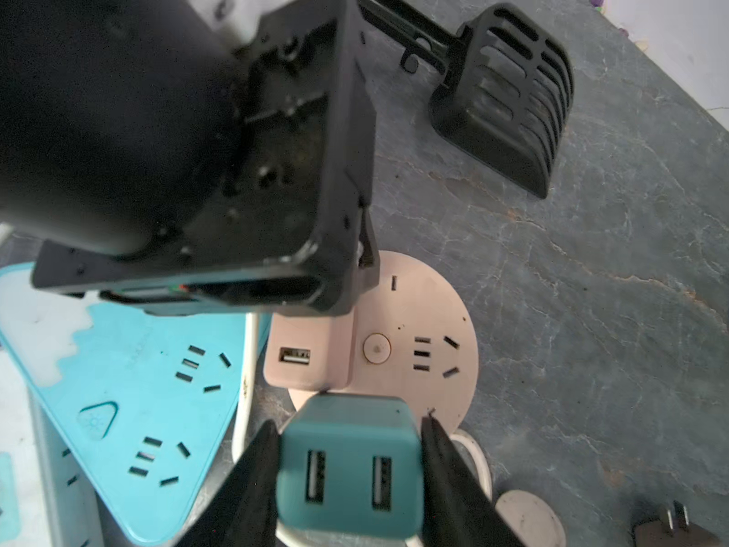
The range from the camera to the point at 441,46 is 22.0 centimetres.
In this image, the depth of the point at 297,425 is roughly 8.1 centimetres.
distance from the point at 588,237 to the point at 441,46 is roughly 17.7 centimetres
